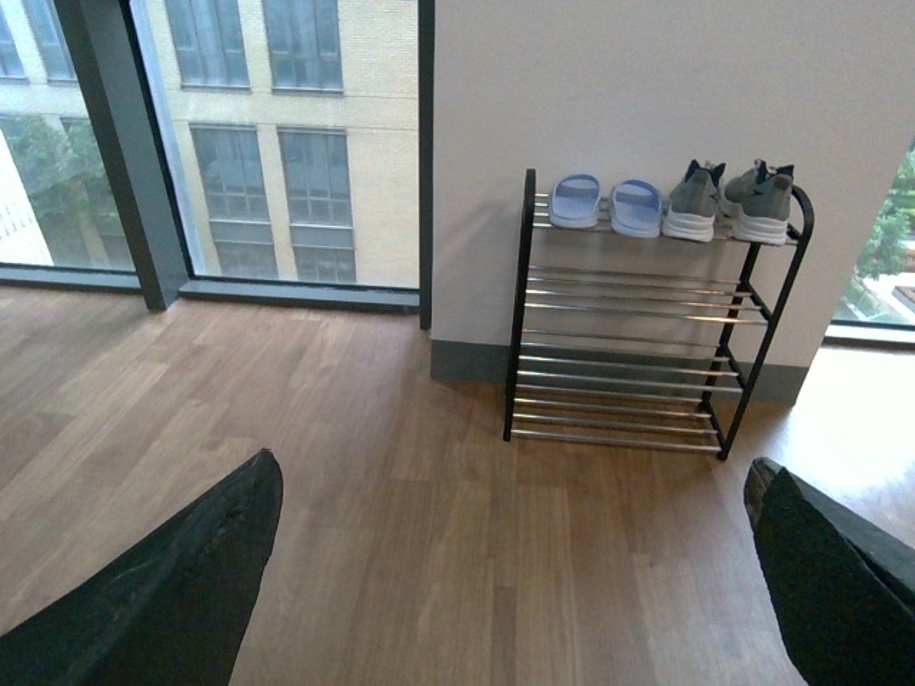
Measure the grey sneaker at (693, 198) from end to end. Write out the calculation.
True size ~ 12.4 cm
Edge pixels: (686, 239), (699, 164)
Apparent size = sqrt((699 - 686)**2 + (239 - 164)**2) = 76 px
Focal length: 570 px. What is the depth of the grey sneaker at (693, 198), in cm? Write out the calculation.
Depth = focal length * true size / apparent size = 570 * 12.4 / 76 = 93.0 cm
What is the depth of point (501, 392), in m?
1.36
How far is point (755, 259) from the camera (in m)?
1.12
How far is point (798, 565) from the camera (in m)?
0.09
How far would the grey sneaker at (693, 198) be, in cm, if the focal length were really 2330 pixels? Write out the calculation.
Depth = focal length * true size / apparent size = 2330 * 12.4 / 76 = 380.2 cm
